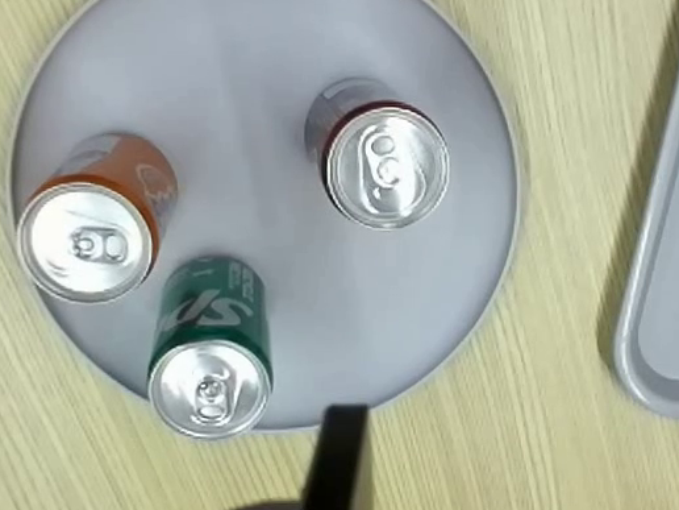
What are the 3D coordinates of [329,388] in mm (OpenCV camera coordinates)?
(-5, 78, 562)

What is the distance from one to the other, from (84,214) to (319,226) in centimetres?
15.0

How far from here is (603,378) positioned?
22.96 inches

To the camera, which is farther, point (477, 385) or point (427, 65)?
point (477, 385)

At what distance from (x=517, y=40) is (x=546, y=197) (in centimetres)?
8.9

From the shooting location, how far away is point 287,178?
0.526 m

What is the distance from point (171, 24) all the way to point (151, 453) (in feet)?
0.798

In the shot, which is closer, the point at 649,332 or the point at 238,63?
the point at 238,63

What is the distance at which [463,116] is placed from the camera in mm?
520

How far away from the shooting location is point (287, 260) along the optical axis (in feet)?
1.771

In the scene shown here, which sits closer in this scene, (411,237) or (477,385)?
(411,237)

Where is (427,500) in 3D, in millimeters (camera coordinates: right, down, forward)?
(56, 156, 599)

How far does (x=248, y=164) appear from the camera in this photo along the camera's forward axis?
0.521m

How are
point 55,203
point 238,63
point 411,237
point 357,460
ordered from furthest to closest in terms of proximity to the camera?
point 411,237, point 238,63, point 55,203, point 357,460

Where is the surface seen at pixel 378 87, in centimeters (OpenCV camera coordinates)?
(2.1, -8.6, 50.6)

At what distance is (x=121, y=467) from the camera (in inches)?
22.54

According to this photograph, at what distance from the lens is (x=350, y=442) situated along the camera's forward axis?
0.143 meters

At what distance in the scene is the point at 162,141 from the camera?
51.4 centimetres

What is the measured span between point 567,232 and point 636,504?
0.656 feet

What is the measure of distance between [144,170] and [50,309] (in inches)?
4.28

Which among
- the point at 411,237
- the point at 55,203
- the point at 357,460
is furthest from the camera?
the point at 411,237

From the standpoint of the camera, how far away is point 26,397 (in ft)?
1.818

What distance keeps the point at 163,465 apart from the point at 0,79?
230mm
